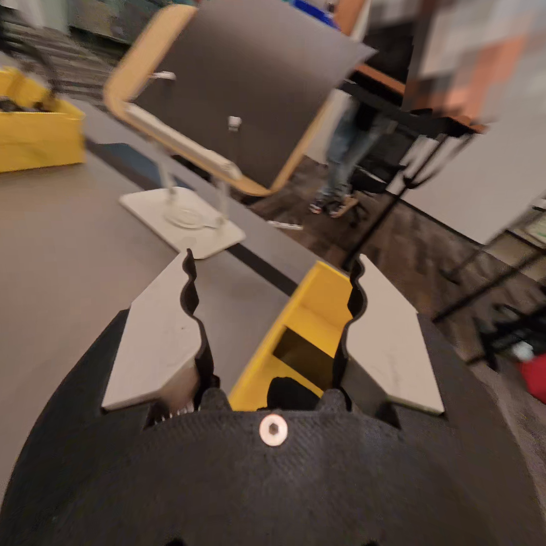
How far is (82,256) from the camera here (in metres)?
0.356

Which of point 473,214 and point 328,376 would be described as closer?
point 328,376

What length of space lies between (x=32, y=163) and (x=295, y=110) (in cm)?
50.2

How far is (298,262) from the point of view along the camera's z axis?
0.553 meters

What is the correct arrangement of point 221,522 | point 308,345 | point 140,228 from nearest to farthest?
1. point 221,522
2. point 308,345
3. point 140,228

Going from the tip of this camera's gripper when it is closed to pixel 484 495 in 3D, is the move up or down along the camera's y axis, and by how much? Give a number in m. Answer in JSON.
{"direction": "down", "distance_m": 0.058}

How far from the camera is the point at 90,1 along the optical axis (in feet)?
11.262

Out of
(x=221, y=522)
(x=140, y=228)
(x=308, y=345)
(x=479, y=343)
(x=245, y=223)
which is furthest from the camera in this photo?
(x=479, y=343)

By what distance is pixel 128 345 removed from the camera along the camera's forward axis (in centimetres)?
7.3

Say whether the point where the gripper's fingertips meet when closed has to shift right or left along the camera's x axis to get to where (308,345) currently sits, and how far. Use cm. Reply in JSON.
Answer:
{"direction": "right", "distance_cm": 4.7}

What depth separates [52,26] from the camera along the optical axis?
11.329 ft

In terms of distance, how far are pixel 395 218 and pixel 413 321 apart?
3.735m

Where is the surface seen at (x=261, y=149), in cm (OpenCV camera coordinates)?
(-1.8, -19.9, 36.9)

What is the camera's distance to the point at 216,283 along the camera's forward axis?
0.415 m

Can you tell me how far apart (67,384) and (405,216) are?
4186mm

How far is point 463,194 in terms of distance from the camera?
3528mm

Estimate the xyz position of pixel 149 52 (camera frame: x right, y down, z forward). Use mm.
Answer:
(-212, -380, 394)

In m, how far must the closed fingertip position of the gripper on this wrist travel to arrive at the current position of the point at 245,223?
0.448

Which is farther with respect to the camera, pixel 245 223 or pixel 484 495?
pixel 245 223

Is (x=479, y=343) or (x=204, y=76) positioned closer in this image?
(x=204, y=76)

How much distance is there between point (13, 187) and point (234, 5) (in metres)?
0.512

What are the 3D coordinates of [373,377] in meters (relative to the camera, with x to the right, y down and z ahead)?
(0.028, 0.029, 0.064)

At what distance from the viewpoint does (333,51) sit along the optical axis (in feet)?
1.387

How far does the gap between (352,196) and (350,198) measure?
21.7 centimetres

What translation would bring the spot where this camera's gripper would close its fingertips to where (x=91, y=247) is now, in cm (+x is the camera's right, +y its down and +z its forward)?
(-29.6, -2.7, 22.1)

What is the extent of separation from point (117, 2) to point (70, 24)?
0.806 meters

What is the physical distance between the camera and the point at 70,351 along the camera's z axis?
26.8cm
